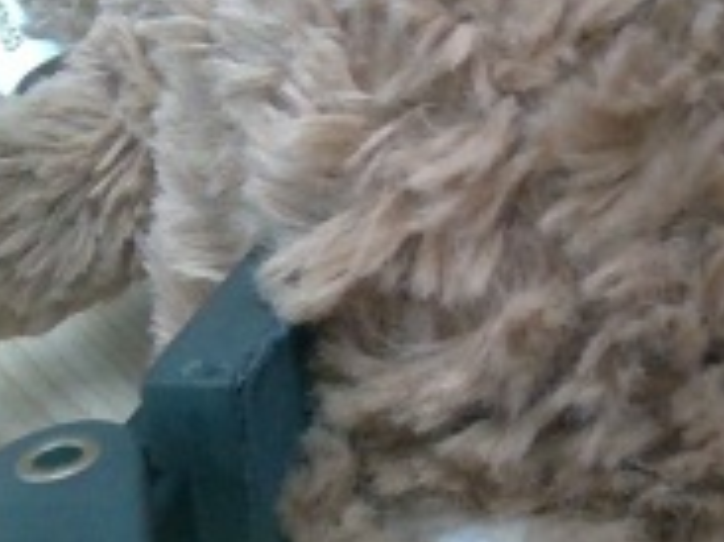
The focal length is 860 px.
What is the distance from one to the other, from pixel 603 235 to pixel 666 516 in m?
0.024

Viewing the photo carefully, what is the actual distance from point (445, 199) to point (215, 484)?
0.028 meters

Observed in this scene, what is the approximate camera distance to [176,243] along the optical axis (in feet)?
0.315

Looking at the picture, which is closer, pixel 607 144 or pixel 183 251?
pixel 607 144

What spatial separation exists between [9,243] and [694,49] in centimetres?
9.7

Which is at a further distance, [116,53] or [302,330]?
[116,53]

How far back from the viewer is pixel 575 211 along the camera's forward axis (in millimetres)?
67

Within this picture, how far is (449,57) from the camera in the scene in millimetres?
70

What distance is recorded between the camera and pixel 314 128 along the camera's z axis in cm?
7.5

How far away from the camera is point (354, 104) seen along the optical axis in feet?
0.243

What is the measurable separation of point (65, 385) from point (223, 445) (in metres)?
0.132

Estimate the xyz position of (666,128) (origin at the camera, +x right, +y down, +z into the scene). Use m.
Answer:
(0.024, -0.011, 0.065)

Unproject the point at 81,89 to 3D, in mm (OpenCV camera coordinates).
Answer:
(-39, -26, 132)

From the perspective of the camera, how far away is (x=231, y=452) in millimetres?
69

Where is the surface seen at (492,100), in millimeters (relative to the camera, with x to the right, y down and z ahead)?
(11, -14, 70)

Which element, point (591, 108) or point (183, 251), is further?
point (183, 251)

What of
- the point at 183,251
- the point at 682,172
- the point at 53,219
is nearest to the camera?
the point at 682,172

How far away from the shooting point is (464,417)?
7.1cm

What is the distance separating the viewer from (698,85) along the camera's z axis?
64 millimetres

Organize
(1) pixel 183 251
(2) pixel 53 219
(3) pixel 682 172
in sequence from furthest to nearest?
1. (2) pixel 53 219
2. (1) pixel 183 251
3. (3) pixel 682 172

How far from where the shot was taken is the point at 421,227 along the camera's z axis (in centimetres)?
7.0
